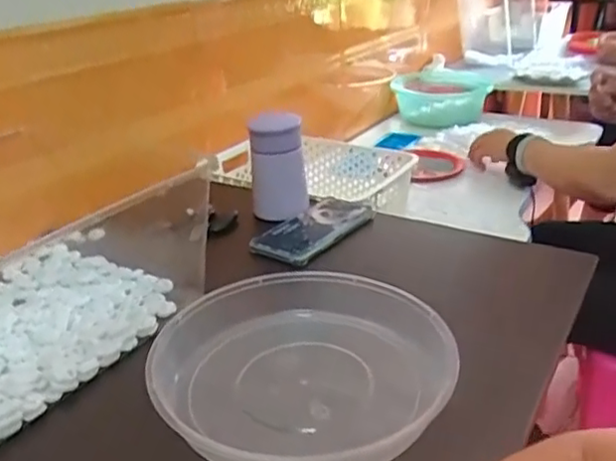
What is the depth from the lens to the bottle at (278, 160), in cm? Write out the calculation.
Edges: (275, 112), (282, 221)
Actual span across the line of sight ~ 13.7 cm
Apparent span = sqrt((282 - 275)**2 + (221 - 112)**2) = 109 px
Focal length ~ 630 px
Distance = focal length * actual span / apparent span = 630 * 13.7 / 109 = 79.2 cm
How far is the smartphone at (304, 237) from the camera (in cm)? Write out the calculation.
Edges: (249, 247), (374, 211)
Actual span across the line of sight ~ 15.7 cm
Apparent span = sqrt((374 - 249)**2 + (247 - 211)**2) = 130 px
Distance = focal length * actual span / apparent span = 630 * 15.7 / 130 = 76.1 cm
